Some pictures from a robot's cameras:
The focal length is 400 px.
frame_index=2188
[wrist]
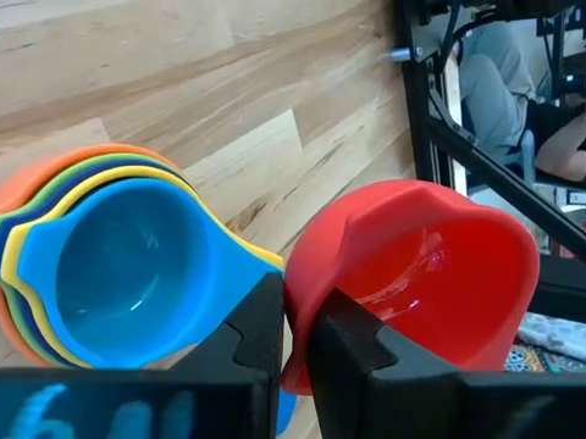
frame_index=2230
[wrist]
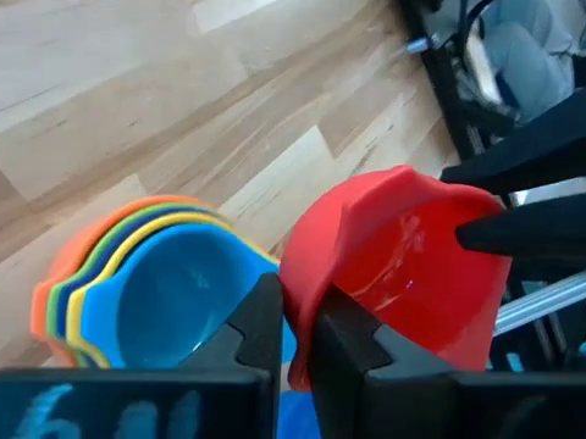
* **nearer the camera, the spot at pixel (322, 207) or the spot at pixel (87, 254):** the spot at pixel (322, 207)
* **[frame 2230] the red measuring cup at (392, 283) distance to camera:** 129 millimeters
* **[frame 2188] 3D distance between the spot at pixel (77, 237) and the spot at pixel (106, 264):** 23 millimeters
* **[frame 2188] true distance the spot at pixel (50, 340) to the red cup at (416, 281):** 114 millimeters
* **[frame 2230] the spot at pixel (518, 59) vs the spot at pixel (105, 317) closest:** the spot at pixel (105, 317)
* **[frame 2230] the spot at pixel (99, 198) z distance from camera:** 182 millimeters
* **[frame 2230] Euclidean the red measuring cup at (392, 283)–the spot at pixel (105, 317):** 91 millimeters
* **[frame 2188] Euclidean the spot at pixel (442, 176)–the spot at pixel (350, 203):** 442 millimeters
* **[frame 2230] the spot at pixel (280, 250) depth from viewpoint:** 263 millimeters
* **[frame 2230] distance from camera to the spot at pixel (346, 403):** 68 millimeters
